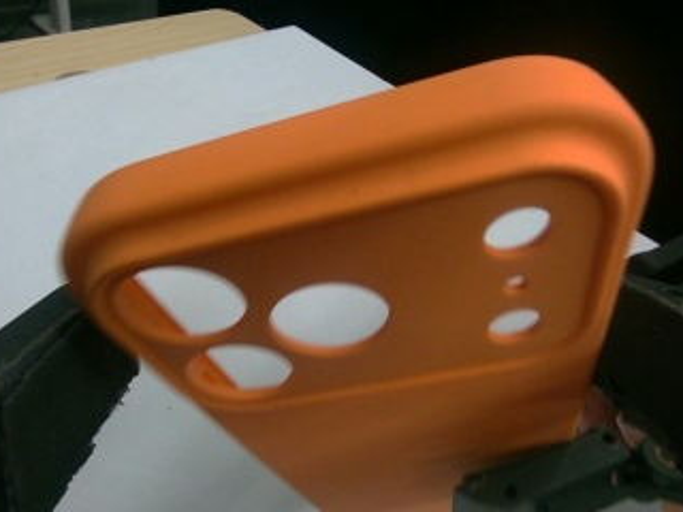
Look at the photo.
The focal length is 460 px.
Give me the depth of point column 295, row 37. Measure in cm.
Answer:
Approx. 50 centimetres
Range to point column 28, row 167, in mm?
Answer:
Approx. 267 millimetres
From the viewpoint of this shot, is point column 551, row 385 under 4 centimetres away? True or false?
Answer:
False
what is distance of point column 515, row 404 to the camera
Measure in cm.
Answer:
Approx. 10 centimetres
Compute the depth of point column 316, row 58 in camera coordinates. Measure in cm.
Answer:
Approx. 48 centimetres
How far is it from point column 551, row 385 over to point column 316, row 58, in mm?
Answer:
Approx. 453 millimetres
